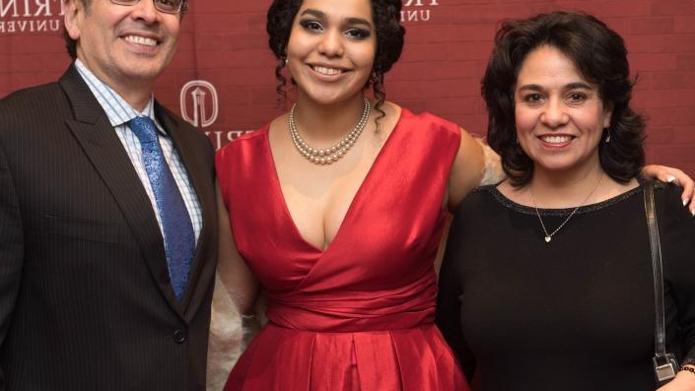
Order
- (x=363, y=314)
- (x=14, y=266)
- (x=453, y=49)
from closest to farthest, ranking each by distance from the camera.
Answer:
(x=14, y=266)
(x=363, y=314)
(x=453, y=49)

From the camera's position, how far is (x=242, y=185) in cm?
203

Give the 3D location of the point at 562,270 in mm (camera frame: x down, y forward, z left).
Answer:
(140, 1826, -401)

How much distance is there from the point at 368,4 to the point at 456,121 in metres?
0.62

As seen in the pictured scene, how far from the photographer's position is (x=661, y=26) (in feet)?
8.20

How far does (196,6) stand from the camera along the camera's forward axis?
2.62 meters

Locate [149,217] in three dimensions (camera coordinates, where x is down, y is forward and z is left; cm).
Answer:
(4, 170, 33)

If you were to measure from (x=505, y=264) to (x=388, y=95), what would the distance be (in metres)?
0.84

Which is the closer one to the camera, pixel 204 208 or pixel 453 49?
pixel 204 208

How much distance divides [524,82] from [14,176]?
924 millimetres

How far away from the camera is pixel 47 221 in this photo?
1641mm

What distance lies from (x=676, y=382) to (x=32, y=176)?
1143 mm

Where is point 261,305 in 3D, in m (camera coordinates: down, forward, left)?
(0.24, 2.15, 0.18)

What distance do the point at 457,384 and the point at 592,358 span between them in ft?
1.00

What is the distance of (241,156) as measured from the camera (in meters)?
2.07

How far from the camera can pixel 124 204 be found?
5.53 feet

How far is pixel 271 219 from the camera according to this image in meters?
1.96

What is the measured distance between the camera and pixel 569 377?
1.80 meters

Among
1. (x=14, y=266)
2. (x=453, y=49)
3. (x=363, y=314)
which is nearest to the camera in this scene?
(x=14, y=266)

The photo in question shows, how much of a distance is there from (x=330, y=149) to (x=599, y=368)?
27.5 inches

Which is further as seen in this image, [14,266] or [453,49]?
[453,49]

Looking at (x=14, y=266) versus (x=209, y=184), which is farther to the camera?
(x=209, y=184)

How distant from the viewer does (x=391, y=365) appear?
74.7 inches
